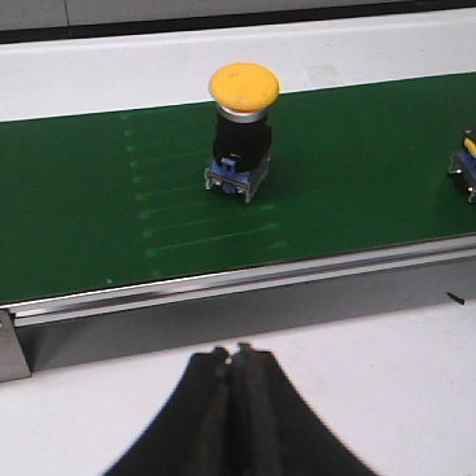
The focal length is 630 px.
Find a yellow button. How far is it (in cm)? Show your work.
Pixel: (245, 87)
Opposite edges: (209, 87), (279, 87)
Apparent size = 279 − 209 = 70 px
Real size ≈ 3.6 cm
Depth = focal length × real size ÷ apparent size = 630 × 3.6 ÷ 70 = 32.4 cm
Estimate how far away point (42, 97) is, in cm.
54.7
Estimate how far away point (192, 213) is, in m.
0.377
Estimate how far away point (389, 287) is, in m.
0.435
